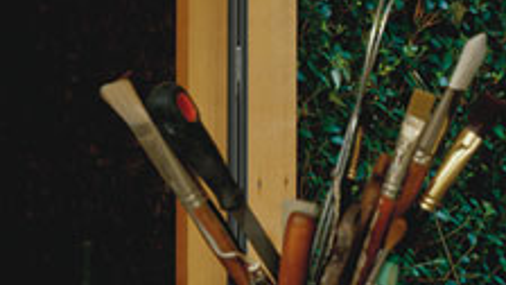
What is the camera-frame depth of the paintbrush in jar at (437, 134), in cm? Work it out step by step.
Edges: (484, 33), (395, 215)
Real size across the line of sight ≈ 17.7 cm
Size in pixels = √((484 - 395)² + (215 - 33)²) = 203 px
Focal length ≈ 1870 px
Distance = focal length × real size / size in pixels = 1870 × 17.7 / 203 = 163.0 cm
